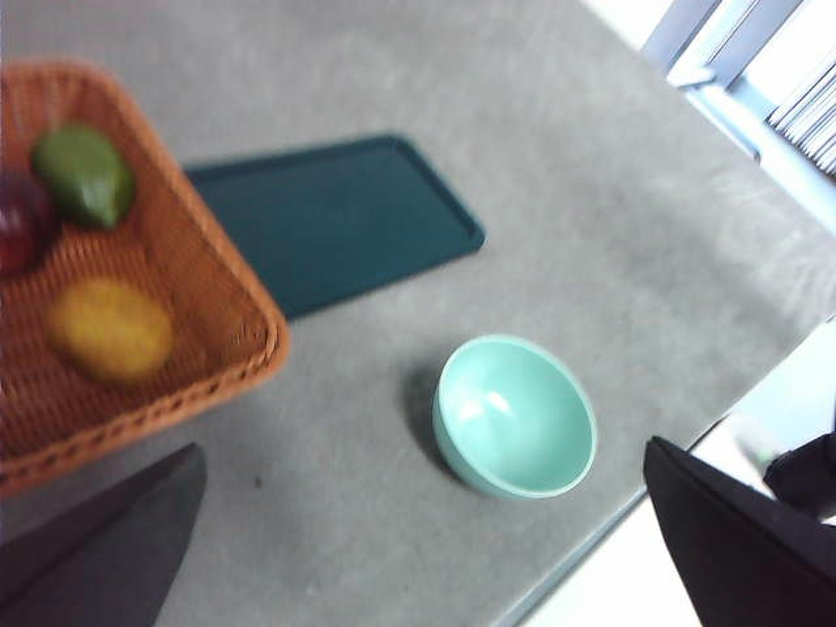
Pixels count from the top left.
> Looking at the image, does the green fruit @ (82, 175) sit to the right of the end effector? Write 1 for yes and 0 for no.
0
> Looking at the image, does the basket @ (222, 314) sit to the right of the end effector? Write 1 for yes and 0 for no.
0
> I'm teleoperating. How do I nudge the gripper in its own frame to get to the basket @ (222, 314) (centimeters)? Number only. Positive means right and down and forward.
(-13.4, 6.3, 25.5)
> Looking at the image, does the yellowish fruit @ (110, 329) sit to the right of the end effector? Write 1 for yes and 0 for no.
0
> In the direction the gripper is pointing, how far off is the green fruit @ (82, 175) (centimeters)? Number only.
28.3
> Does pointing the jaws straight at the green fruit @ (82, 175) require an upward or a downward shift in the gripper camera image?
up
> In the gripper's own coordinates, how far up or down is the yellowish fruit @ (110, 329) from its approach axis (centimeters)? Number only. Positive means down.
5.4
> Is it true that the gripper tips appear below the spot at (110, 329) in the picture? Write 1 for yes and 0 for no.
1
